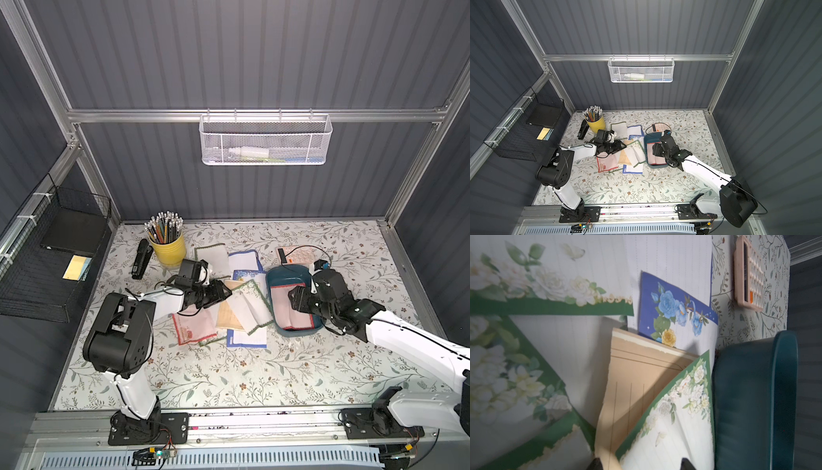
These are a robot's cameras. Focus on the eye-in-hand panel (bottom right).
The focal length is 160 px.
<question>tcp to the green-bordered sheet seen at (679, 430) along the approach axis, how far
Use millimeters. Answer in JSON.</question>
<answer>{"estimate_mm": 46}</answer>
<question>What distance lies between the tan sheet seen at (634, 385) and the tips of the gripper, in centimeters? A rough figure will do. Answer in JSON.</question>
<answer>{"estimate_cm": 5}</answer>
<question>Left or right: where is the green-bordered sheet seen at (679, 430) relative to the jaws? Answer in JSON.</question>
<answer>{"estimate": "right"}</answer>
